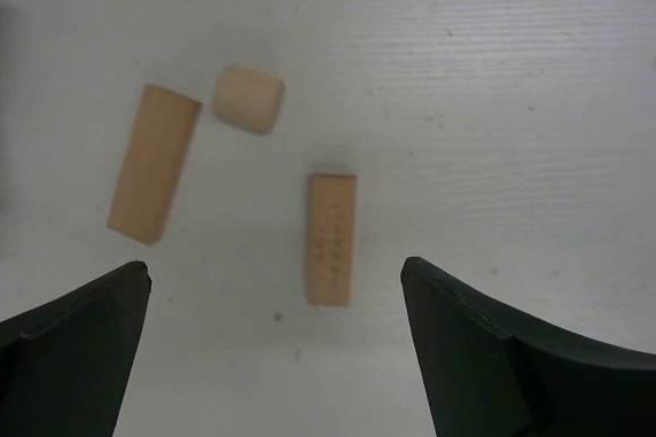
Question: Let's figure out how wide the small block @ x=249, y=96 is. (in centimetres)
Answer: 3.6 cm

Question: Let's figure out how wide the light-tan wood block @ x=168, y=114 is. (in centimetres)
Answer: 3.3 cm

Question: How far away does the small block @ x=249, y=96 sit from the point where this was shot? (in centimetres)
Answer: 24.2 cm

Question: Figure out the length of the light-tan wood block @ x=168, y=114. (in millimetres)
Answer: 89 mm

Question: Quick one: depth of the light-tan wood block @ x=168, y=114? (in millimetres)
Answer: 252 mm

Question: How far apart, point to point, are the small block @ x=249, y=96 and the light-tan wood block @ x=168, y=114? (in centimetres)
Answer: 4.8 cm

